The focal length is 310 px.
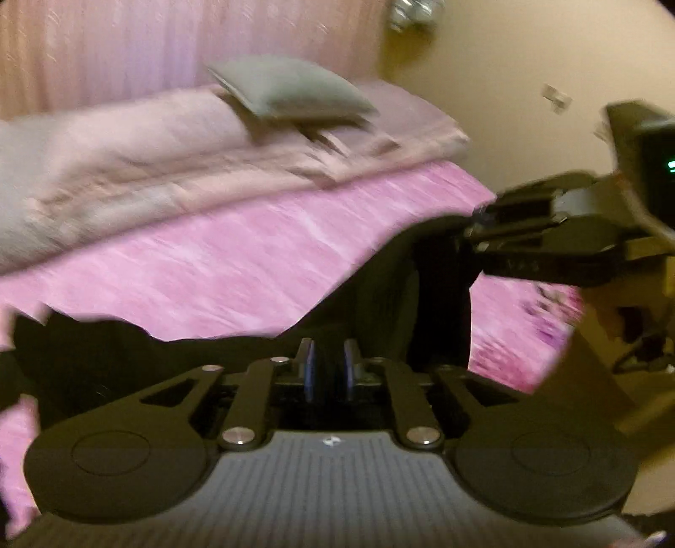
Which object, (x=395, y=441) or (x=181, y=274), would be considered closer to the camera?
(x=395, y=441)

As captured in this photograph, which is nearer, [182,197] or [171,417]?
[171,417]

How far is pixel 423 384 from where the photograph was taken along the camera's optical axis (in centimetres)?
9.1

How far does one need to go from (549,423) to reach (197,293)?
53.7 cm

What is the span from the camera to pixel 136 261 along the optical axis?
0.517m

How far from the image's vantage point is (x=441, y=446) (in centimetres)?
6.0

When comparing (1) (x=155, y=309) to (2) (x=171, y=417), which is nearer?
(2) (x=171, y=417)

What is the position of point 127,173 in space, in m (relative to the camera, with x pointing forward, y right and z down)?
(0.560, -0.469, -0.244)

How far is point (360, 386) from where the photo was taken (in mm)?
98

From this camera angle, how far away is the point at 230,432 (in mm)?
63

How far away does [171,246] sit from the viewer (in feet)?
1.843

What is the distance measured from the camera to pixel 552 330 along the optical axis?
2.084 ft

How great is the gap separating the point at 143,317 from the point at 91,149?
44.3 cm

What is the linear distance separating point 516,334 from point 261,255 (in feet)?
1.836

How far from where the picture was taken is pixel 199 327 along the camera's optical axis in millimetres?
466

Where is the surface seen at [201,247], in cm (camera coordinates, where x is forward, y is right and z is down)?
(58.1, -27.0, -7.1)
